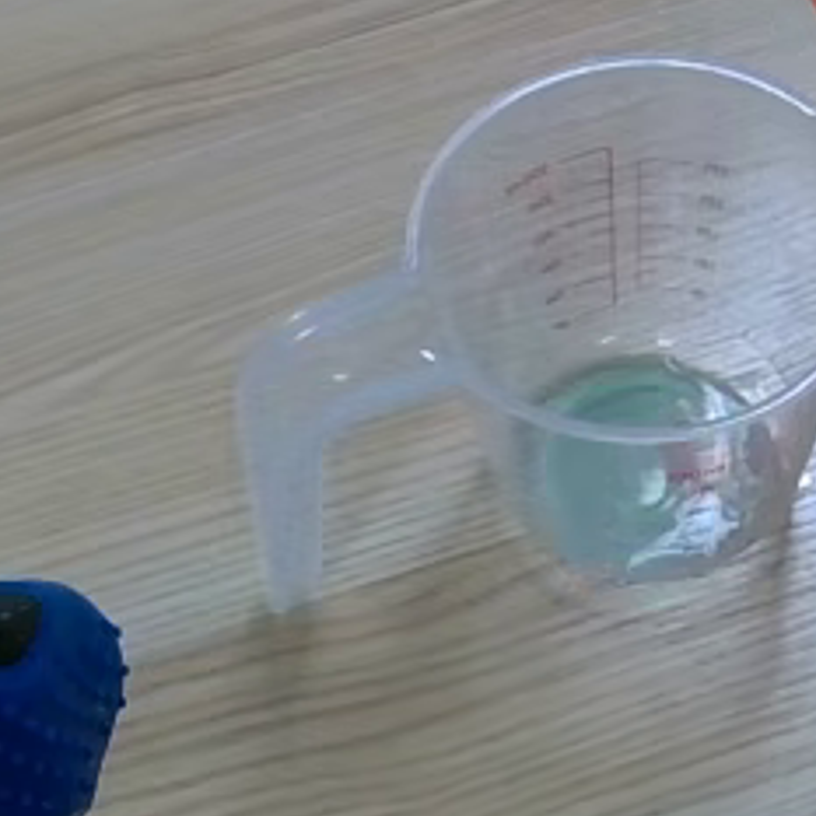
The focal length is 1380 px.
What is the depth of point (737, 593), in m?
0.33
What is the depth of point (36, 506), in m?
0.35
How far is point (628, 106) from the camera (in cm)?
29.0
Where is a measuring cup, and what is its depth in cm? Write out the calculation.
Position in the image: (642, 264)
Endpoints: (555, 75), (592, 578)
Apparent span = sqrt((592 - 555)^2 + (578 - 75)^2) = 504 px
Actual span ≈ 11.4 cm
Depth = focal length * actual span / apparent span = 1380 * 11.4 / 504 = 31.2 cm
